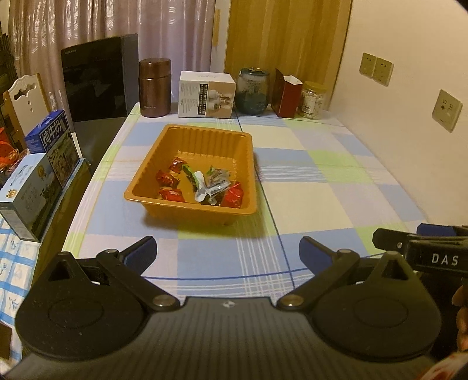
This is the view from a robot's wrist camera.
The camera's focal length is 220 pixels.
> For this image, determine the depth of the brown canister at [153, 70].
59.9 centimetres
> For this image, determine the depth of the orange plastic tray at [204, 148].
54.0 centimetres
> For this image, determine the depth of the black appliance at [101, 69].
72.0 centimetres
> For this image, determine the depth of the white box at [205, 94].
66.3 centimetres
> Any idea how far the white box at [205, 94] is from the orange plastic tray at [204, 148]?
23.7 centimetres
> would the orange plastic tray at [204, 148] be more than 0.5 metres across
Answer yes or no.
no
